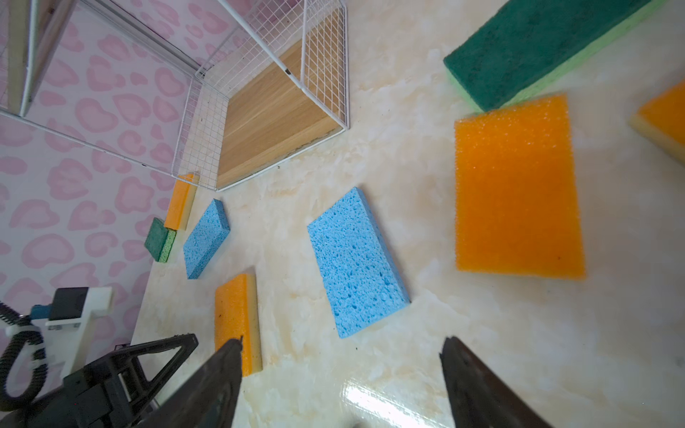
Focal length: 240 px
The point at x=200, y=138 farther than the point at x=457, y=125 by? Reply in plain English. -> From the camera, the point at x=200, y=138 is more distant than the point at x=457, y=125 by 0.385 m.
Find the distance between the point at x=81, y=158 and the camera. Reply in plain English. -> The distance between the lens and the point at x=81, y=158 is 0.551 m.
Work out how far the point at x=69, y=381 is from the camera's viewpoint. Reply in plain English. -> The distance from the camera to the point at x=69, y=381 is 0.220 m.
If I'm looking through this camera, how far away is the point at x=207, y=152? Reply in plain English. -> Looking through the camera, the point at x=207, y=152 is about 0.544 m away.
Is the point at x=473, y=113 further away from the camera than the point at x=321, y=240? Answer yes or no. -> No
